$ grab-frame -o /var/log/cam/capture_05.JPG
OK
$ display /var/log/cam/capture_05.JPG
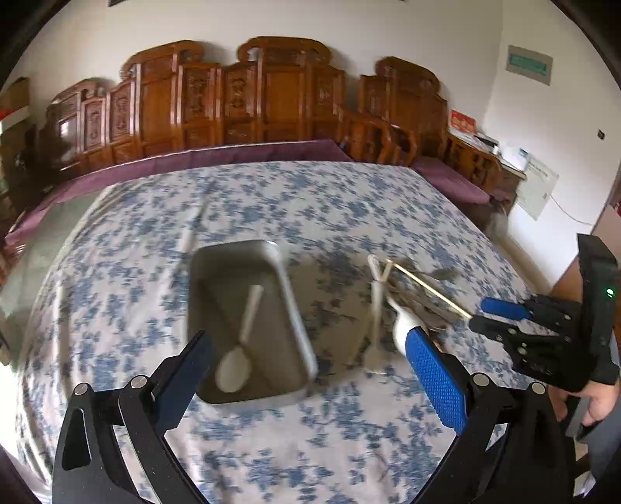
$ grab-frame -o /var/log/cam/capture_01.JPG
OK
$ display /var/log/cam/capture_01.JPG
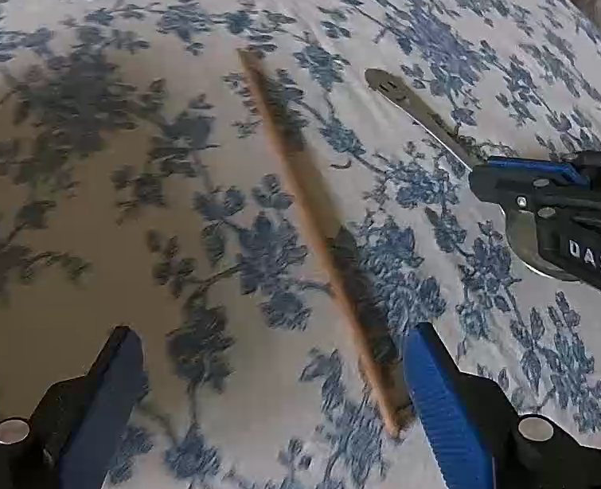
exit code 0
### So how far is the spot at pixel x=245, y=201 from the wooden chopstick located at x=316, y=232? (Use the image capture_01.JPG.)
About 3.3 centimetres apart.

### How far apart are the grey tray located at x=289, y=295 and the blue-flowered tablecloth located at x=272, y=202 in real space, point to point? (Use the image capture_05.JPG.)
The distance is about 29.2 centimetres.

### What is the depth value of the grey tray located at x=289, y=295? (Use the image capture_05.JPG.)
It's about 26.7 centimetres away.

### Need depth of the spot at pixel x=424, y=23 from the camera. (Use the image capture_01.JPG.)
Roughly 31.1 centimetres from the viewpoint.

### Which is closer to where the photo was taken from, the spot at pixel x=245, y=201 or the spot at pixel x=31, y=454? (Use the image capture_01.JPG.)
The spot at pixel x=31, y=454 is closer.

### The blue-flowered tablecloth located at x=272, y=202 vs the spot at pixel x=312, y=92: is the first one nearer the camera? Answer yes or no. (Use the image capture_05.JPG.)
Yes.

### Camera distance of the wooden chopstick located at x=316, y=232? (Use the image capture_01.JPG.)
It's 20.7 centimetres away.

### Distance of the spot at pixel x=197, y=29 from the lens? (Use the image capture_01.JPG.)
It's about 26.2 centimetres away.

